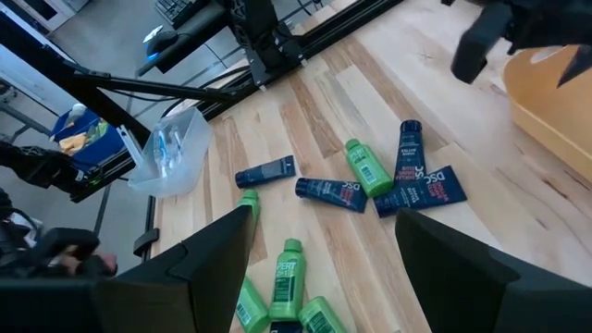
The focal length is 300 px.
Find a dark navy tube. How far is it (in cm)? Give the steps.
Location: (339, 193)
Edge pixels: (297, 181), (366, 199)
Apparent size = sqrt((366 - 297)^2 + (199 - 181)^2) = 71 px
True size ≈ 10.4 cm
Depth = focal length * true size / apparent size = 300 * 10.4 / 71 = 43.9 cm
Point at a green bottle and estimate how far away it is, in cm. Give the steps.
Location: (366, 166)
Edge pixels: (355, 174), (378, 160)
Apparent size = sqrt((378 - 355)^2 + (174 - 160)^2) = 27 px
True size ≈ 3.6 cm
Depth = focal length * true size / apparent size = 300 * 3.6 / 27 = 40.0 cm
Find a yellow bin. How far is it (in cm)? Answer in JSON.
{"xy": [551, 110], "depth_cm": 36.1}
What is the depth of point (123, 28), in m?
3.916
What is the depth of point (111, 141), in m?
2.823
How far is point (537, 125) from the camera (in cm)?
31.8
